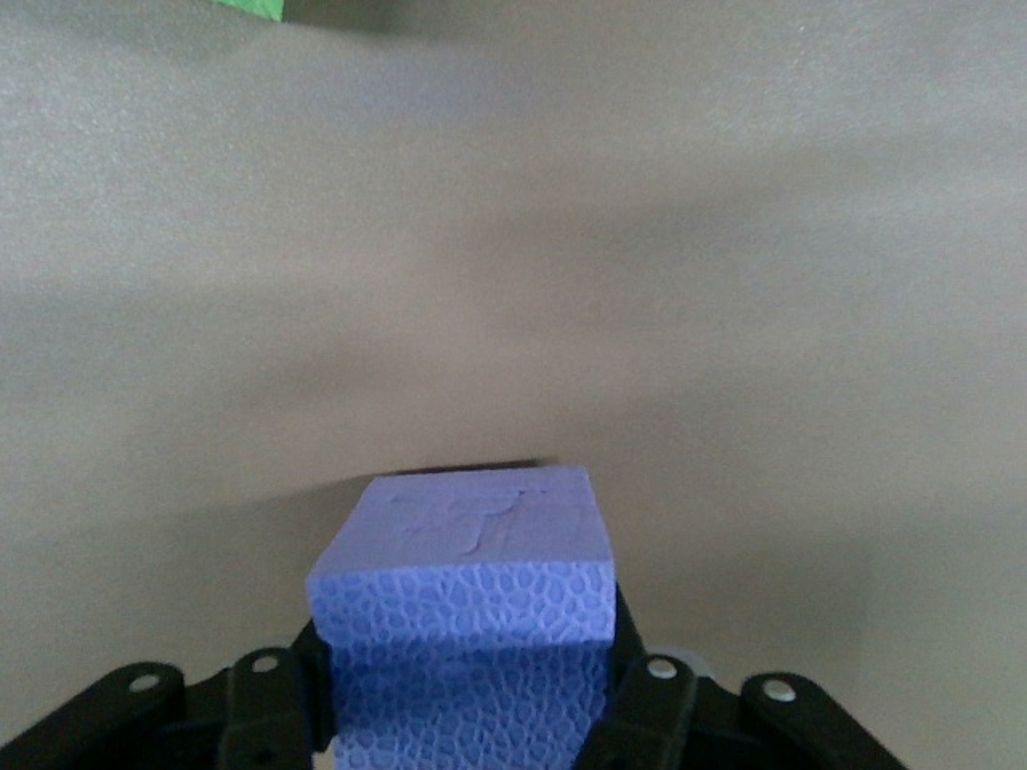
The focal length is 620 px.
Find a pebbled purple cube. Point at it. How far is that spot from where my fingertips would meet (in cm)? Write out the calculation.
Where the fingertips would meet: at (479, 627), depth ~ 16.4 cm
Pebbled purple cube: at (461, 592), depth ~ 12.6 cm
Forward = object depth - fingertip depth = 12.6 - 16.4 = -3.8 cm
Right of the fingertips ~ -0.1 cm
Down from the fingertips ~ -2.1 cm
Total distance = sqrt(forward**2 + right**2 + down**2) = sqrt((-3.8)**2 + (-0.1)**2 + (-2.1)**2) = 4.3 cm
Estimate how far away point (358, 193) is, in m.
0.159
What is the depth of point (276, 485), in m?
0.179
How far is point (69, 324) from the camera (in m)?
0.158
